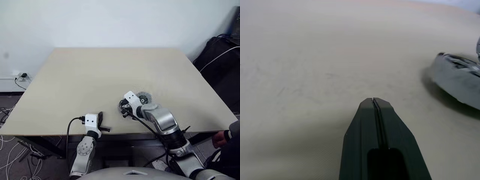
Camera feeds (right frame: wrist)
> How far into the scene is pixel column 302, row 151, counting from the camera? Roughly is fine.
0.10 m.
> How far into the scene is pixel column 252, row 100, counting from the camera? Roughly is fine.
0.13 m.
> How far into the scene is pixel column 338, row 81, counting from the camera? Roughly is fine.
0.16 m.
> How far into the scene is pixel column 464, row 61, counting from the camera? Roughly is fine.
0.15 m.
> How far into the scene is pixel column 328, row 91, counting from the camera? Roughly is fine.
0.15 m.
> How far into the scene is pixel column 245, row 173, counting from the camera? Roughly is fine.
0.08 m.
